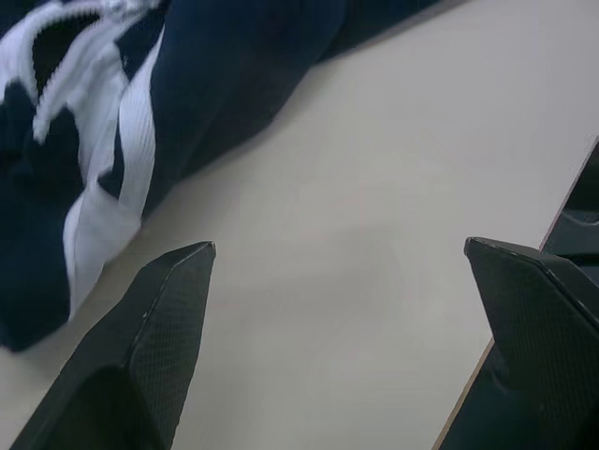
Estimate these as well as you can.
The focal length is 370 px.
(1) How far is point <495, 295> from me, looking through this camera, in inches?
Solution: 3.4
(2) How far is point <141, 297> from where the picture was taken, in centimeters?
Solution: 6.6
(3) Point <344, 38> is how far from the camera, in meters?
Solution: 0.187
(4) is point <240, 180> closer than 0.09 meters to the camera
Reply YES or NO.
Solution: NO
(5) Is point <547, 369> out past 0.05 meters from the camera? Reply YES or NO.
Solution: YES
